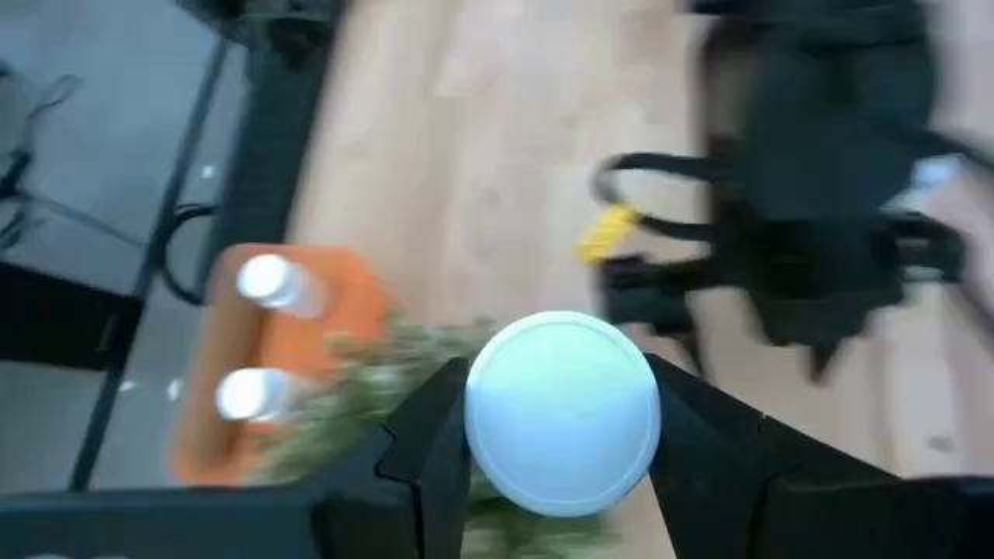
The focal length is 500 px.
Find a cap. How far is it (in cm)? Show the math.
Pixel: (561, 382)
Endpoints: (562, 312), (562, 516)
Size in the image = 516 - 312 = 204 px
Physical size ≈ 3.5 cm
Depth = focal length · physical size / size in the image = 500 · 3.5 / 204 = 8.6 cm
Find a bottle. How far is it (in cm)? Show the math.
Pixel: (277, 284)
Endpoints: (241, 267), (323, 305)
Size in the image = √((323 - 241)² + (305 - 267)²) = 90 px
Physical size ≈ 7.2 cm
Depth = focal length · physical size / size in the image = 500 · 7.2 / 90 = 40.0 cm
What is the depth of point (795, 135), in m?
0.160
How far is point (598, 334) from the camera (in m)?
0.093
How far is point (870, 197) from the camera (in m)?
0.165
